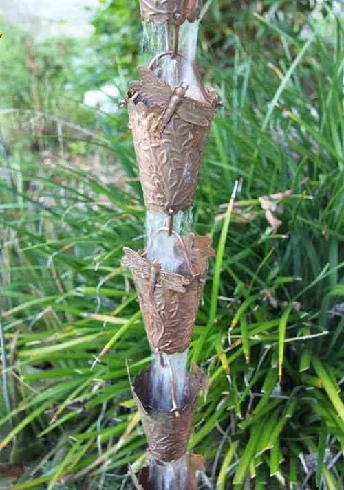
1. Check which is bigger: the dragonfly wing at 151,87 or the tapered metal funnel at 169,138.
The bigger one is the tapered metal funnel.
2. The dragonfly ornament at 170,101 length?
Roughly 8.7 cm.
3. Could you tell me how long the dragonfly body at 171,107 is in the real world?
I'd guess 5.1 cm.
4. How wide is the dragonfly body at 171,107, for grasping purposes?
Around 1.1 cm, I'd say.
